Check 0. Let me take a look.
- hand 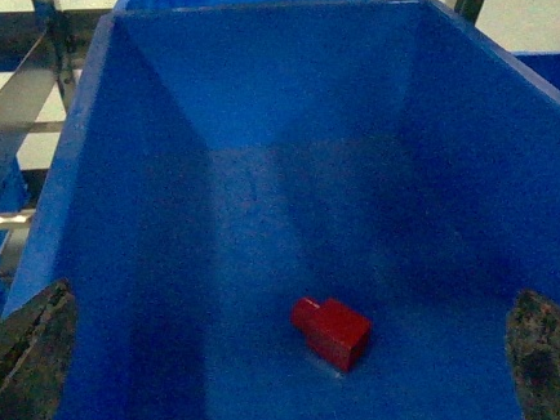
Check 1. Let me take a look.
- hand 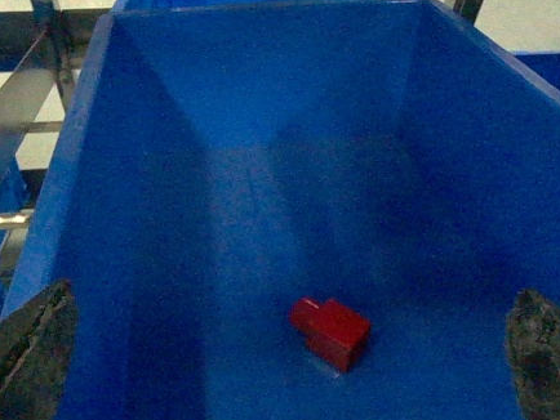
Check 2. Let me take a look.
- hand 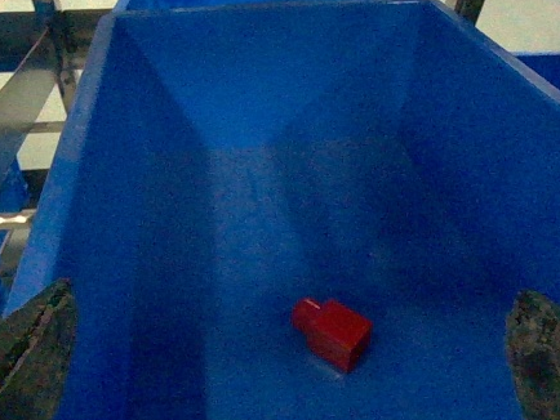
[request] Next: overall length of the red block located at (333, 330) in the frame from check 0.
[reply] Approximately 6.0 cm
